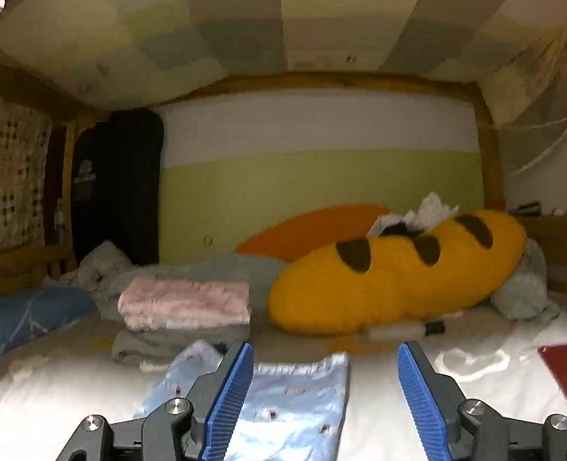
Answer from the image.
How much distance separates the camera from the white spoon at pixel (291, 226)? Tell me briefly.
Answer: I can't spot any white spoon.
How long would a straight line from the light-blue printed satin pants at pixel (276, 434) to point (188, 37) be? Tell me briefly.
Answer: About 0.959 metres, straight-line.
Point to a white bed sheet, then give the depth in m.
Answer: (383, 446), 0.259 metres
